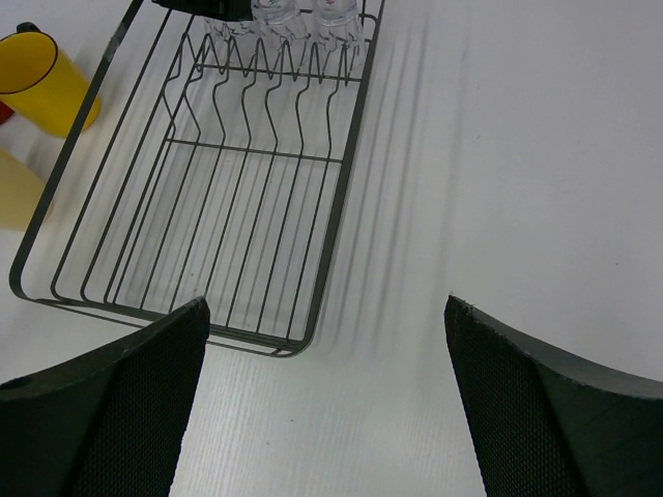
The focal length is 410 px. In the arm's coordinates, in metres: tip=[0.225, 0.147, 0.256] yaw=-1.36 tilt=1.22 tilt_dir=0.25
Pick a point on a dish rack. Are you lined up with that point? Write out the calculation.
Dish rack: pixel (210, 197)
Going straight down, the gripper lands at: (355, 363)
Error right in the image ≈ -0.155 m
Error up in the image ≈ 0.179 m
Image right, in the arm's axes = (cos(yaw), sin(yaw)) = (cos(-1.36), sin(-1.36)) = (0.209, -0.978)
Image up, in the arm's axes = (-sin(yaw), cos(yaw)) = (0.978, 0.209)
Move = error right × image right + error up × image up = -0.155 × (0.209, -0.978) + 0.179 × (0.978, 0.209) = (0.143, 0.189) m
New position = tip + move = (0.225, 0.147) + (0.143, 0.189) = (0.368, 0.336) m
Distance to move = √(0.143² + 0.189²) = 0.237 m
Lined up (within 0.02 m)? 0.237 ≥ 0.02, so no
